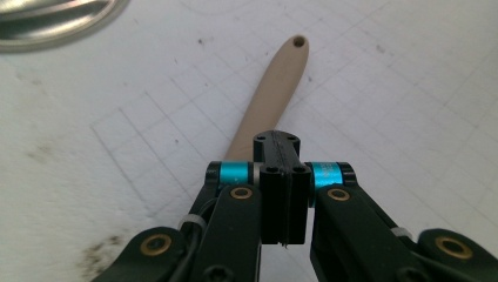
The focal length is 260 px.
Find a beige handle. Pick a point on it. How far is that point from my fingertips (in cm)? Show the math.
Where the fingertips would meet: pixel (270, 157), depth ≈ 11.4 cm
Beige handle: pixel (282, 74), depth ≈ 17.2 cm
Ahead = object depth − fingertip depth = 17.2 − 11.4 = 5.8 cm
Right of the fingertips ≈ 1.3 cm
Down from the fingertips ≈ -5.2 cm
Total distance = √(ahead² + right² + down²) = √(5.8² + 1.3² + (-5.2)²) = 7.9 cm
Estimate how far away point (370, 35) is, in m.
0.216
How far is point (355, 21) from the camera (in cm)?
22.4
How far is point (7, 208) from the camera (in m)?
0.131
